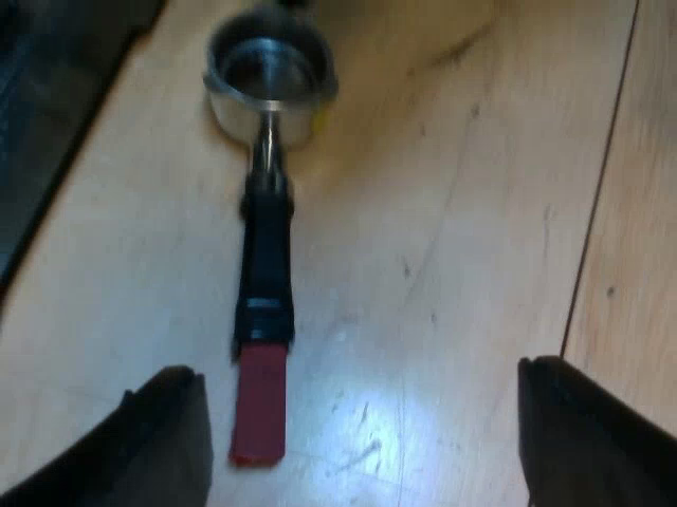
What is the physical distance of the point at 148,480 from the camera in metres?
0.090

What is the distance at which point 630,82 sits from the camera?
0.358 m

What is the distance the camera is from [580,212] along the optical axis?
32.9cm

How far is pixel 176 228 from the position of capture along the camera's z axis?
313mm

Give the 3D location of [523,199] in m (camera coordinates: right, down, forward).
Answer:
(0.090, -0.036, 0.330)

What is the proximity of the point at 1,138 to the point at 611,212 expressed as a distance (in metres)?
0.285

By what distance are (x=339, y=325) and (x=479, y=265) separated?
0.250ft

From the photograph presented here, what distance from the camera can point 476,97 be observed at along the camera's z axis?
349 mm

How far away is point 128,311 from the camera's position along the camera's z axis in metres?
0.298

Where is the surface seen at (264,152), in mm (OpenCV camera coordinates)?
(-39, -55, 302)

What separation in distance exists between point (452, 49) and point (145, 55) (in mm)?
167

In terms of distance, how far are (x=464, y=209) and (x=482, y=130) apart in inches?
1.90

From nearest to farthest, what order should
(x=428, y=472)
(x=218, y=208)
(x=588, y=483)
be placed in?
(x=588, y=483), (x=428, y=472), (x=218, y=208)

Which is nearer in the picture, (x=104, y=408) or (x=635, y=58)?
(x=104, y=408)

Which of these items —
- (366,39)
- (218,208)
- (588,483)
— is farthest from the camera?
(366,39)

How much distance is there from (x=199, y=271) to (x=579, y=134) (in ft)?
0.692

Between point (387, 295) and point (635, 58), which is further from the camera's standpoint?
point (635, 58)

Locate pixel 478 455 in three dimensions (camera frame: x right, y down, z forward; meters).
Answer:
(0.058, 0.082, 0.285)

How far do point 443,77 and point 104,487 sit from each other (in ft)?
1.033

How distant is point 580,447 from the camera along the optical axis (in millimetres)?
94

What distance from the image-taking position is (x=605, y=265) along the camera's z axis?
320mm

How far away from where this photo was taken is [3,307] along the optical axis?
29.4cm

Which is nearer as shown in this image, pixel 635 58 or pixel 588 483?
pixel 588 483
